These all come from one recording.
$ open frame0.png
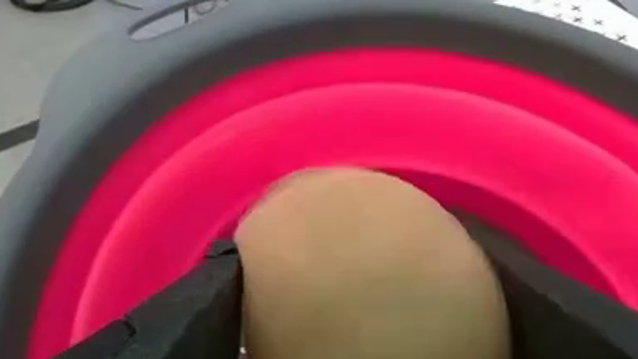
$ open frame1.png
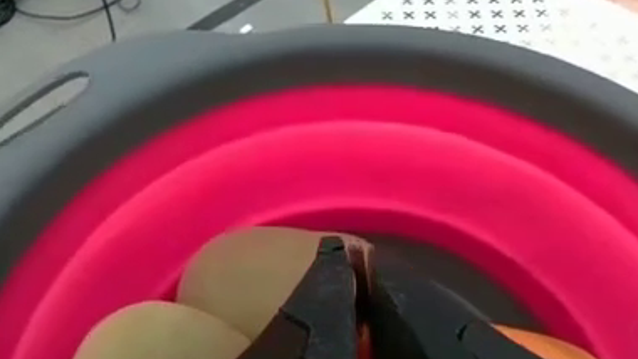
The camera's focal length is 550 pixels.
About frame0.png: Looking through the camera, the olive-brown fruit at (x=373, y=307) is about eighty-seven millimetres away.
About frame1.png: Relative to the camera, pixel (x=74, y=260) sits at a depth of one hundred forty-five millimetres.
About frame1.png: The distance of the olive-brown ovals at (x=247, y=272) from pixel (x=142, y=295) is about thirty-three millimetres.
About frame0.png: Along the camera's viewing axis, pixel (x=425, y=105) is one hundred eighty-seven millimetres out.
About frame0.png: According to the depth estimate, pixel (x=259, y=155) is one hundred seventy-six millimetres from the camera.
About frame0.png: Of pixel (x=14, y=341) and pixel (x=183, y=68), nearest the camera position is pixel (x=14, y=341).
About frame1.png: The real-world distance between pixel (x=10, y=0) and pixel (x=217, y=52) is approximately two thousand one hundred fifty-nine millimetres.
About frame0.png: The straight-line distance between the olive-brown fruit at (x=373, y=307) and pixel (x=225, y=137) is ninety-eight millimetres.
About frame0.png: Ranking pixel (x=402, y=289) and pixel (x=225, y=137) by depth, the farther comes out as pixel (x=225, y=137).
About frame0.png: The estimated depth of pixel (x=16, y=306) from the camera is one hundred ten millimetres.
